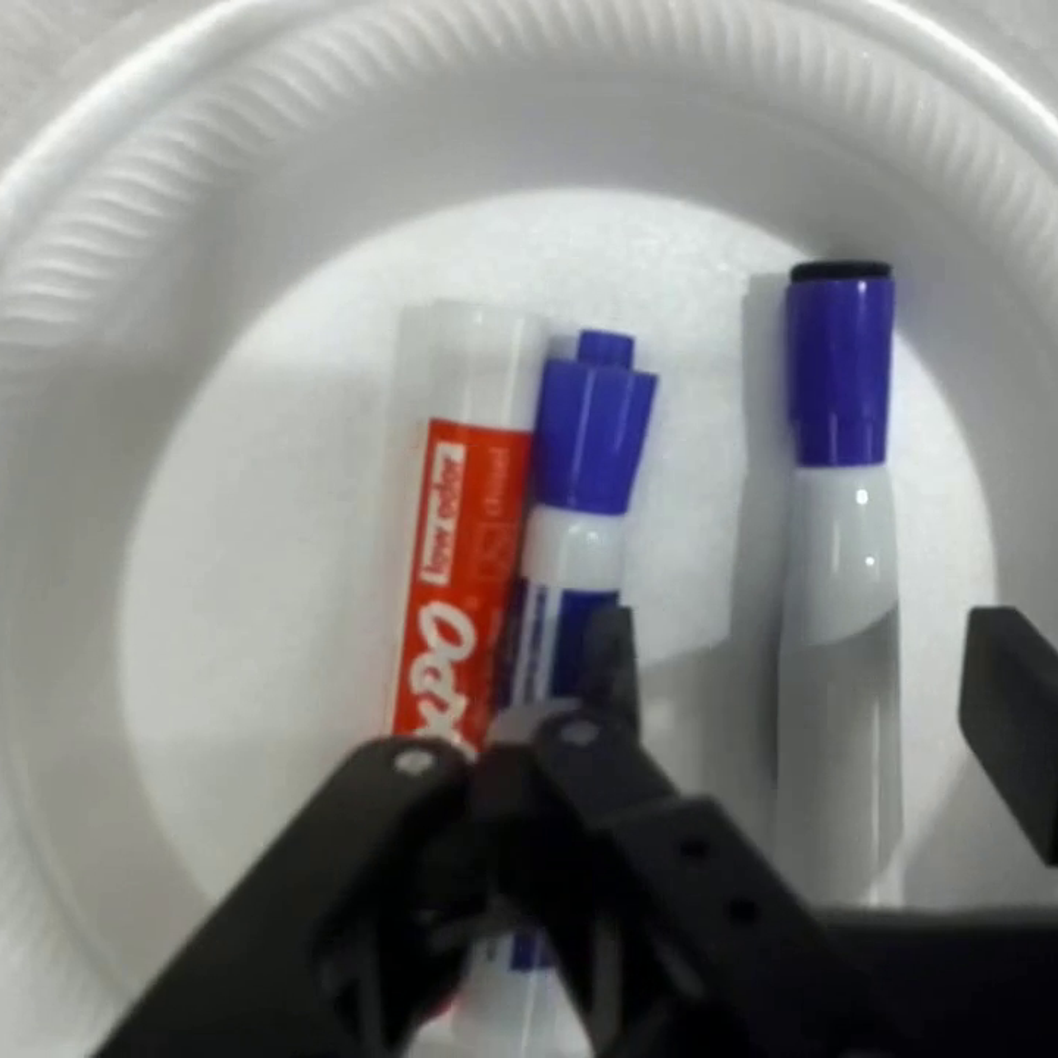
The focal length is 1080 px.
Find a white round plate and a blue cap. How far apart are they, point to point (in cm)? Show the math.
White round plate: at (105, 604), depth ≈ 16.8 cm
Blue cap: at (836, 291), depth ≈ 17.1 cm
Difference across the image ≈ 12.5 cm
Depth difference = 17.1 - 16.8 = 0.3 cm
Distance = √(difference across the image² + depth difference²) = √(12.5² + 0.3²) = 12.5 cm
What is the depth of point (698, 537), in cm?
18.8
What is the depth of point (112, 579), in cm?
16.7
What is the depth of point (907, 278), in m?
0.180
